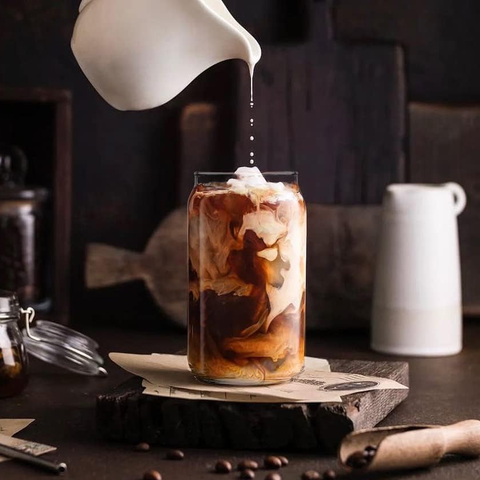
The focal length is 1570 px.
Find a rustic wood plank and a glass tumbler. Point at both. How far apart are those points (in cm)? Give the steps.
Rustic wood plank: pixel (246, 417), depth ≈ 94.6 cm
Glass tumbler: pixel (246, 278), depth ≈ 97.0 cm
Offset across the image ≈ 8.3 cm
Depth offset = 97.0 − 94.6 = 2.4 cm
Distance = √(offset across the image² + depth offset²) = √(8.3² + 2.4²) = 8.6 cm
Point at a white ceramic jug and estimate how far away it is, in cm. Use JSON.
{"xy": [154, 31], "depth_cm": 98.4}
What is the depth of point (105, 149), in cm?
148.8
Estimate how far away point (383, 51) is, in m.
1.429
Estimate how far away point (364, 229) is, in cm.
139.8
